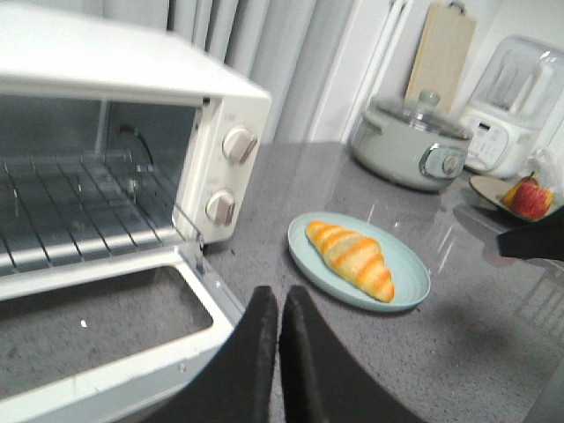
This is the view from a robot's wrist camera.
the depth at the spot at (x=104, y=146)? Tell me briefly.
The camera is 22 in from the spot at (x=104, y=146).

How far is the spot at (x=324, y=274) from me, looking through this camera? Tell me briefly.
21 in.

Can you see whether the spot at (x=536, y=375) or the spot at (x=82, y=74) is farther from the camera? Tell me briefly.
The spot at (x=536, y=375) sits farther back.

What's nearer the camera in this picture, the spot at (x=143, y=248) or the spot at (x=109, y=72)? Tell me briefly.
It's the spot at (x=109, y=72).

Compute the depth of the spot at (x=478, y=52) in camera coordinates. Tell me briefly.
Close to 53 in.

